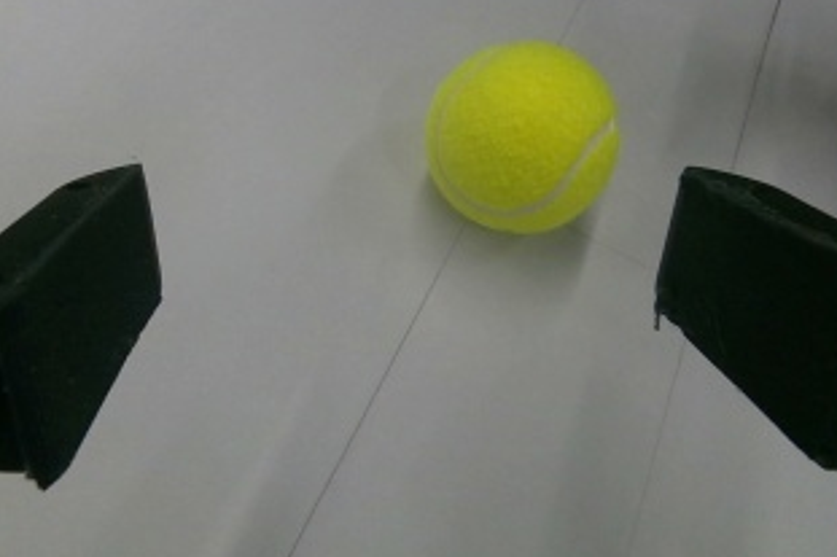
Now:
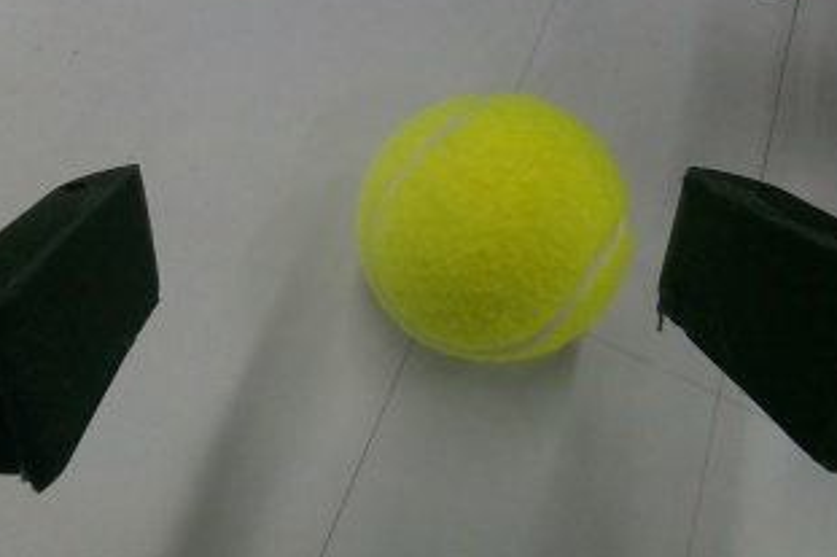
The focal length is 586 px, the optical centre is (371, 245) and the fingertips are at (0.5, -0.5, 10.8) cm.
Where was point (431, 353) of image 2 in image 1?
[478, 231]
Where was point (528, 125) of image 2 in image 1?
[546, 54]
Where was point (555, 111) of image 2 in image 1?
[566, 53]
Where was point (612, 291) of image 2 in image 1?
[609, 170]
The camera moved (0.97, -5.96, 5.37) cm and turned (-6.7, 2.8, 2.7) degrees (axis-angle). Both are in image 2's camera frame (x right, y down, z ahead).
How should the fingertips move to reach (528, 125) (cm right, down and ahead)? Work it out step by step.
Match in image 1: (546, 54)
Lens distortion: small
Corrected for the turn = (546, 54) rotated by (6.7, -2.8, -2.7) degrees = (512, -30)
Disparity in y = -30 - 125 = -155 px
Pixels from centre = -30 - 245 = -275 px
Depth = (focal length * move down - pixels from centre * move ahead) / disparity = (586 * (-5.96) - (-275) * 5.37) / (-155) = (-3492.56 - (-1476.75)) / (-155) = -2015.81 / (-155) = 13.0 cm
Right of the camera = (x - centre x) * depth / focal length = (528 - 371) * 13.0 / 586 = 3.5 cm
Down from the camera = (y - centre y) * depth / focal length = (125 - 245) * 13.0 / 586 = -2.7 cm
Offset = (right, down, depth) - fingertips = (3.5, -2.7, 13.0) - (0.5, -0.5, 10.8) = (3.0, -2.2, 2.2) cm
Between the fingers? no
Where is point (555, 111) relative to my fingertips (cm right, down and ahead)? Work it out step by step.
Match in image 1: (566, 53)
Lens distortion: small
Corrected for the turn = (566, 53) rotated by (6.7, -2.8, -2.7) degrees = (532, -31)
Disparity in y = -31 - 111 = -142 px
Pixels from centre = -31 - 245 = -276 px
Depth = (focal length * move down - pixels from centre * move ahead) / disparity = (586 * (-5.96) - (-276) * 5.37) / (-142) = (-3492.56 - (-1482.12)) / (-142) = -2010.44 / (-142) = 14.2 cm
Right of the camera = (x - centre x) * depth / focal length = (555 - 371) * 14.2 / 586 = 4.5 cm
Down from the camera = (y - centre y) * depth / focal length = (111 - 245) * 14.2 / 586 = -3.2 cm
Offset = (right, down, depth) - fingertips = (4.5, -3.2, 14.2) - (0.5, -0.5, 10.8) = (4.0, -2.7, 3.4) cm
Between the fingers? no
